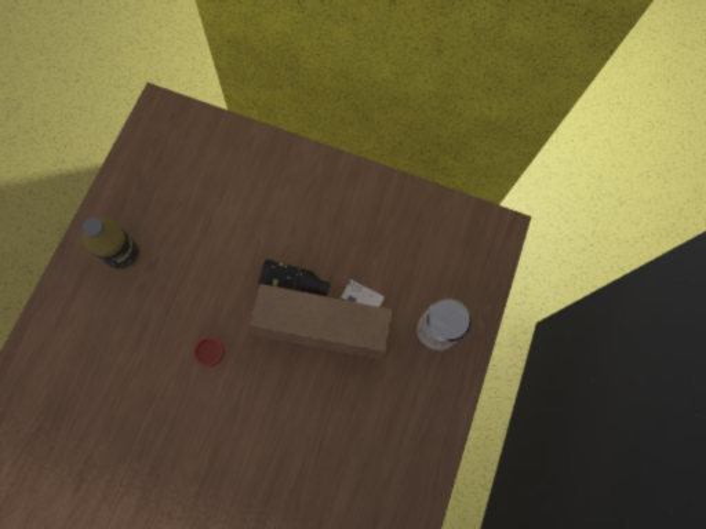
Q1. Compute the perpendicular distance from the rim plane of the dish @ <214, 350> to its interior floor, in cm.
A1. 1.2

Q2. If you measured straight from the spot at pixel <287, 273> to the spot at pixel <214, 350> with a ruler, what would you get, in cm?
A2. 18.8

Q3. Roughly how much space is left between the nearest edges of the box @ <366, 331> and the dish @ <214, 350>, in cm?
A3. 6.1

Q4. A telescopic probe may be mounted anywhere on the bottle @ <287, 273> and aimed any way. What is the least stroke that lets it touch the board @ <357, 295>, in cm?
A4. 2.4

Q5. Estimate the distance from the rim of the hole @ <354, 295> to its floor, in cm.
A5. 0.5

